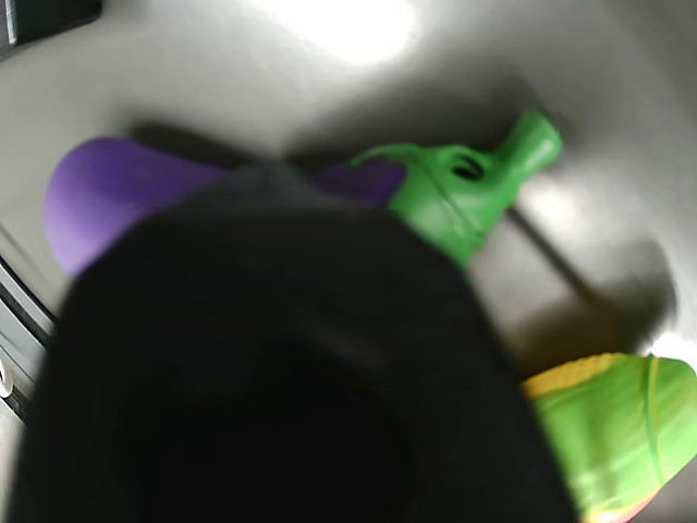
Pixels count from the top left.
> Say which is more distant from the camera: the surface at [134, 47] or the surface at [643, 16].
surface at [134, 47]
> The surface at [575, 177] — depth in cm? Leave out the unit.
9.9
> Verify: the surface at [19, 84] has smaller depth from the camera than the surface at [579, 140].
no
